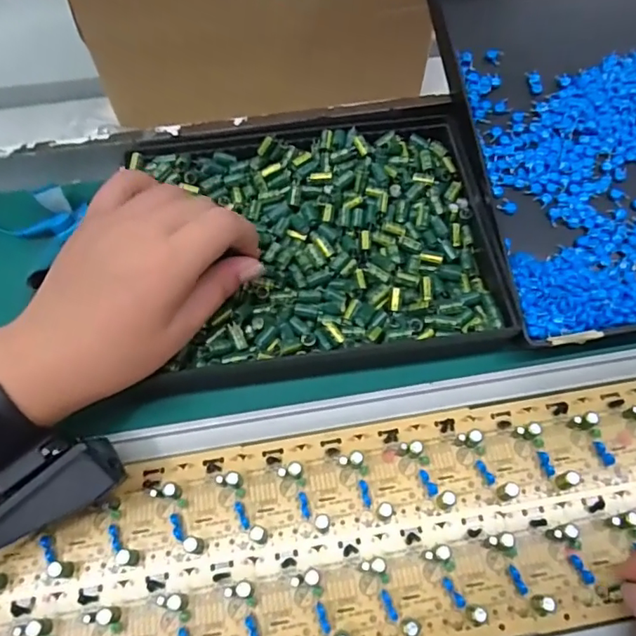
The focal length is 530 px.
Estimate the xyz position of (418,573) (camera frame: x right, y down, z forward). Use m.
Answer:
(0.054, 0.137, 0.286)

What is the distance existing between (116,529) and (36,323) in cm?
12.3

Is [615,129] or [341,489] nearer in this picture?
[341,489]

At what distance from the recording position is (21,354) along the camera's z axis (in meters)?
0.250

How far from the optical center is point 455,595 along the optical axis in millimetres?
278

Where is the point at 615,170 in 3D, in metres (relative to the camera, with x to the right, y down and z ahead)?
(0.198, -0.098, 0.355)

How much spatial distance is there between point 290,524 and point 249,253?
152mm

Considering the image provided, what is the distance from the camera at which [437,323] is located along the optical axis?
1.011ft

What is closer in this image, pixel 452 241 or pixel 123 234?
pixel 123 234

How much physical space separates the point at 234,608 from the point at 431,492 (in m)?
0.122

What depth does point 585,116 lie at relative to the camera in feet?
1.179

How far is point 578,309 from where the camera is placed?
31.8cm

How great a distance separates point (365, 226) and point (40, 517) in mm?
246

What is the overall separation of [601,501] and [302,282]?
212 millimetres

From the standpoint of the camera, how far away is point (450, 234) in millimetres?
342

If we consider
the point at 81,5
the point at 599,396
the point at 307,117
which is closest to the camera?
the point at 599,396

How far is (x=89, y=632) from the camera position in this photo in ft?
0.903

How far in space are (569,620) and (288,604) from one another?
0.479 ft

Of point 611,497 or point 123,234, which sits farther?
point 611,497

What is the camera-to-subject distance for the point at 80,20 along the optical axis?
439 mm

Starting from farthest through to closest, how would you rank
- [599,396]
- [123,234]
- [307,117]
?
[307,117]
[599,396]
[123,234]

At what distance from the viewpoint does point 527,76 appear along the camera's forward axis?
37.0 centimetres

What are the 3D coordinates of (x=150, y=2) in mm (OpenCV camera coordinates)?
(-144, -271, 458)
